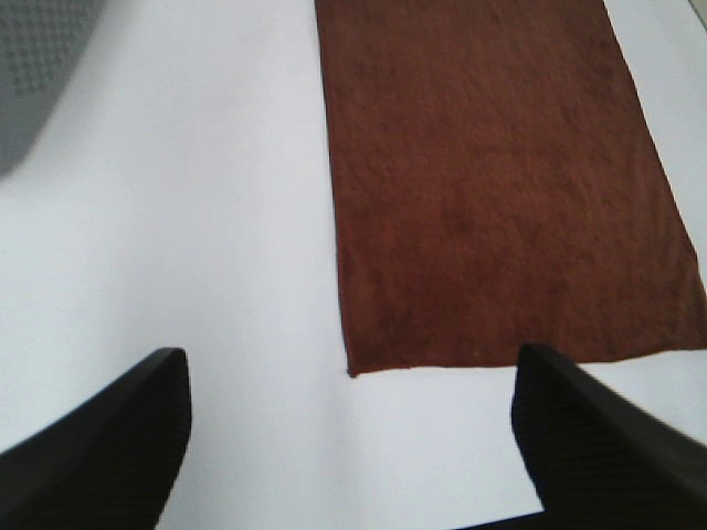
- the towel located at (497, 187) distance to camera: 17 inches
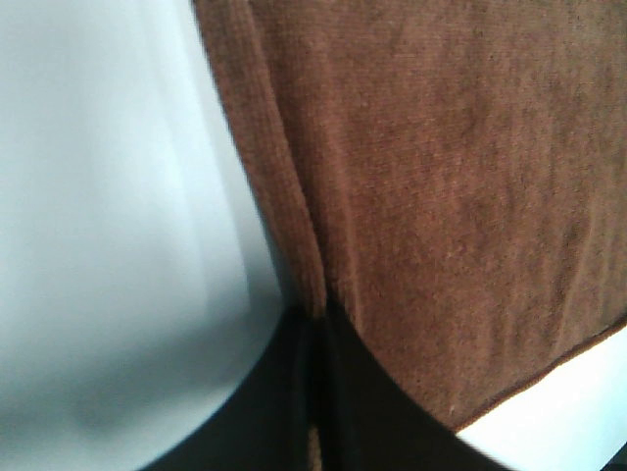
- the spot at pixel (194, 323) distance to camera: 4 inches
